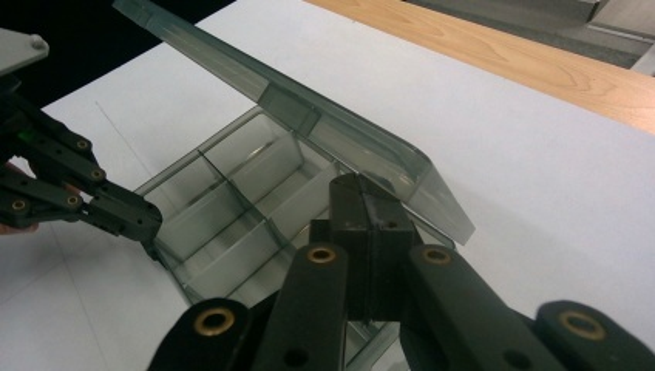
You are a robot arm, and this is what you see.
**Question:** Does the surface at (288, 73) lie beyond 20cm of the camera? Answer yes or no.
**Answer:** yes

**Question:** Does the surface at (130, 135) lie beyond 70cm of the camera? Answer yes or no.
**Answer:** no

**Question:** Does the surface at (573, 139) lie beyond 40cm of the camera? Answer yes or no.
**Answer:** no

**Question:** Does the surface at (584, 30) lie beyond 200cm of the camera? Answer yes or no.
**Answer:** no

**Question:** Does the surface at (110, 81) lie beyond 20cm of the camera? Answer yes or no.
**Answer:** yes

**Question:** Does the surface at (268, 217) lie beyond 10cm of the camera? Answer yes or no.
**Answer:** yes

